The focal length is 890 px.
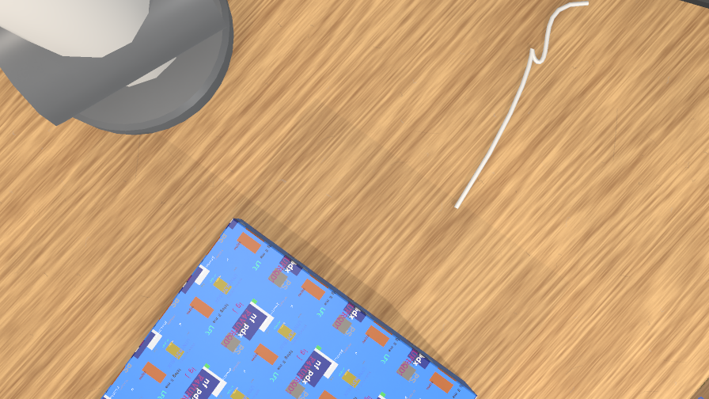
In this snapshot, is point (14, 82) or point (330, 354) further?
point (330, 354)

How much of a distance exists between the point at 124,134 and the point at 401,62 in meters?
0.20

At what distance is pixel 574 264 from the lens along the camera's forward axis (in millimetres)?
629

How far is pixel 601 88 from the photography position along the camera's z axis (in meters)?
0.63

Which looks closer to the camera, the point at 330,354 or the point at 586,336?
the point at 330,354

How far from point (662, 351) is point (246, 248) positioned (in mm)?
304

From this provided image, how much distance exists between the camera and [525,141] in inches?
24.84

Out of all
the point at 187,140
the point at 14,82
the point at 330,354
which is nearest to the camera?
the point at 14,82

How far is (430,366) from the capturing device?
0.57 m

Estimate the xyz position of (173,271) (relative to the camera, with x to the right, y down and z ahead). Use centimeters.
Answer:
(-12.6, 5.1, 62.0)

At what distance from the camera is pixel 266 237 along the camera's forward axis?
24.49 inches

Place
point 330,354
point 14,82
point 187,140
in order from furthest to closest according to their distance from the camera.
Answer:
point 187,140 > point 330,354 > point 14,82

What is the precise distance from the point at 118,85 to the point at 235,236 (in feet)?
0.40

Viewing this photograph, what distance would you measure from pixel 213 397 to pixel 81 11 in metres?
0.27

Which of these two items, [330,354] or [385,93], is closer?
[330,354]

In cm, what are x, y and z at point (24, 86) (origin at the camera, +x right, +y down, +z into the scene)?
(-17.8, -6.1, 47.7)

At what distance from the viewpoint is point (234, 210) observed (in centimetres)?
62.3

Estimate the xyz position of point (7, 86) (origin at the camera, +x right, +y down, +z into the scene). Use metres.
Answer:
(-0.243, -0.079, 0.621)

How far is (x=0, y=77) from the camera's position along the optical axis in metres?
0.62

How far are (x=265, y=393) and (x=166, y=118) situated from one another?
19.2cm

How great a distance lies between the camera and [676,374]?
2.064 ft

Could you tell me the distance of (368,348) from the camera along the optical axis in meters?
0.57

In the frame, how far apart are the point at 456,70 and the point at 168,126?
20.5 centimetres
